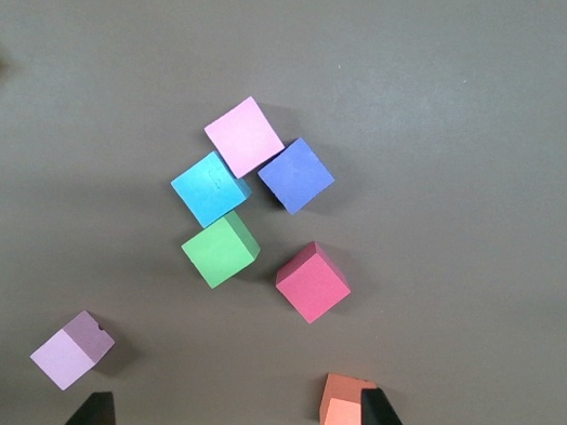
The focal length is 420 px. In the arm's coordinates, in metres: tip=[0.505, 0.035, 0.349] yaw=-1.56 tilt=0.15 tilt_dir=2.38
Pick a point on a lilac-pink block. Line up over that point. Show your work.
Lilac-pink block: pixel (80, 344)
Where the gripper would land: (284, 227)
Gap right in the image ≈ -0.245 m
Gap up in the image ≈ -0.134 m
Image right, in the arm's axes = (cos(yaw), sin(yaw)) = (cos(-1.56), sin(-1.56)) = (0.011, -1.000)
Image up, in the arm's axes = (-sin(yaw), cos(yaw)) = (1.000, 0.011)
Move = gap right × image right + gap up × image up = -0.245 × (0.011, -1.000) + (-0.134) × (1.000, 0.011) = (-0.137, 0.244) m
Goal = tip + move = (0.505, 0.035) + (-0.137, 0.244) = (0.368, 0.279) m
Length of the move = √((-0.137)² + 0.244²) = 0.280 m
Lined up before moving (within 0.02 m)? 0.280 ≥ 0.02, so no
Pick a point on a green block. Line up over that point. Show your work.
Green block: pixel (224, 247)
Where the gripper would land: (284, 227)
Gap right in the image ≈ -0.063 m
Gap up in the image ≈ -0.011 m
Image right, in the arm's axes = (cos(yaw), sin(yaw)) = (cos(-1.56), sin(-1.56)) = (0.011, -1.000)
Image up, in the arm's axes = (-sin(yaw), cos(yaw)) = (1.000, 0.011)
Move = gap right × image right + gap up × image up = -0.063 × (0.011, -1.000) + (-0.011) × (1.000, 0.011) = (-0.012, 0.063) m
Goal = tip + move = (0.505, 0.035) + (-0.012, 0.063) = (0.493, 0.098) m
Length of the move = √((-0.012)² + 0.063²) = 0.064 m
Lined up before moving (within 0.02 m)? 0.064 ≥ 0.02, so no
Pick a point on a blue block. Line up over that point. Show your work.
Blue block: pixel (207, 187)
Where the gripper would land: (284, 227)
Gap right in the image ≈ -0.079 m
Gap up in the image ≈ 0.054 m
Image right, in the arm's axes = (cos(yaw), sin(yaw)) = (cos(-1.56), sin(-1.56)) = (0.011, -1.000)
Image up, in the arm's axes = (-sin(yaw), cos(yaw)) = (1.000, 0.011)
Move = gap right × image right + gap up × image up = -0.079 × (0.011, -1.000) + 0.054 × (1.000, 0.011) = (0.053, 0.080) m
Goal = tip + move = (0.505, 0.035) + (0.053, 0.080) = (0.558, 0.115) m
Length of the move = √(0.053² + 0.080²) = 0.096 m
Lined up before moving (within 0.02 m)? 0.096 ≥ 0.02, so no
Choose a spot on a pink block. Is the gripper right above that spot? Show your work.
Pink block: pixel (244, 135)
Where the gripper would land: (284, 227)
Gap right in the image ≈ -0.039 m
Gap up in the image ≈ 0.107 m
Image right, in the arm's axes = (cos(yaw), sin(yaw)) = (cos(-1.56), sin(-1.56)) = (0.011, -1.000)
Image up, in the arm's axes = (-sin(yaw), cos(yaw)) = (1.000, 0.011)
Move = gap right × image right + gap up × image up = -0.039 × (0.011, -1.000) + 0.107 × (1.000, 0.011) = (0.107, 0.040) m
Goal = tip + move = (0.505, 0.035) + (0.107, 0.040) = (0.612, 0.075) m
Length of the move = √(0.107² + 0.040²) = 0.114 m
Lined up (within 0.02 m)? 0.114 ≥ 0.02, so no
